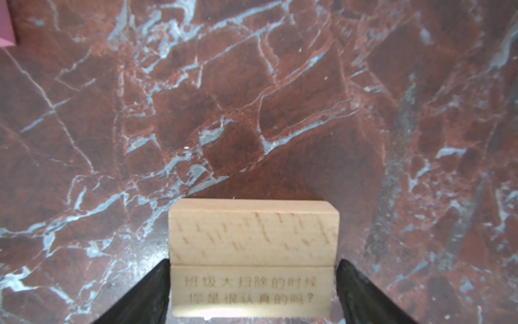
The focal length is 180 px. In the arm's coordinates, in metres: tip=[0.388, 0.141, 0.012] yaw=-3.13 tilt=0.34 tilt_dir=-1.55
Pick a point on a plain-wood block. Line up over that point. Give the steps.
Plain-wood block: pixel (252, 233)
Where the gripper would land: (250, 267)
Gap right in the image ~ 0.000 m
Gap up in the image ~ 0.023 m
Image right, in the arm's axes = (cos(yaw), sin(yaw)) = (cos(-3.13), sin(-3.13)) = (-1.000, -0.012)
Image up, in the arm's axes = (-sin(yaw), cos(yaw)) = (0.012, -1.000)
Move = gap right * image right + gap up * image up = 0.000 * (-1.000, -0.012) + 0.023 * (0.012, -1.000) = (0.000, -0.023) m
New position = tip + move = (0.388, 0.141) + (0.000, -0.023) = (0.388, 0.118) m
Distance to move = sqrt(0.000**2 + (-0.023)**2) = 0.023 m
Lined up to begin with (within 0.02 m)? 0.023 >= 0.02, so no
